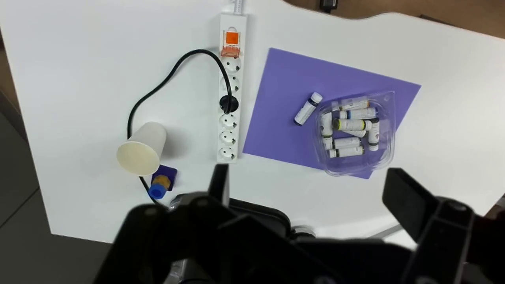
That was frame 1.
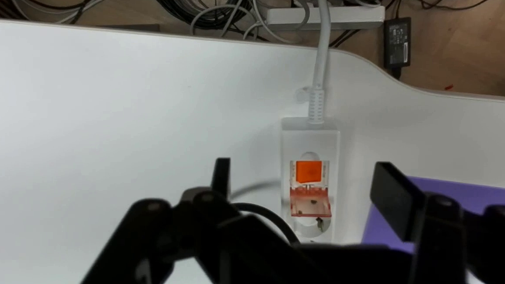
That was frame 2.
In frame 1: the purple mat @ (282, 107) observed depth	25.2 inches
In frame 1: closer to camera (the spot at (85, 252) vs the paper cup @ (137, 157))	The paper cup @ (137, 157)
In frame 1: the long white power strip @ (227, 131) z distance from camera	25.2 inches
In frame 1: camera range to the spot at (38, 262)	44.8 inches
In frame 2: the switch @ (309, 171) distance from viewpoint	10.8 inches
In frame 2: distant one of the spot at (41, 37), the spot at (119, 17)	The spot at (119, 17)
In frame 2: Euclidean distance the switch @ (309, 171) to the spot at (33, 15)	43.7 inches
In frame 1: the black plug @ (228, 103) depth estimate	22.4 inches
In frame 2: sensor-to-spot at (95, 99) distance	12.1 inches
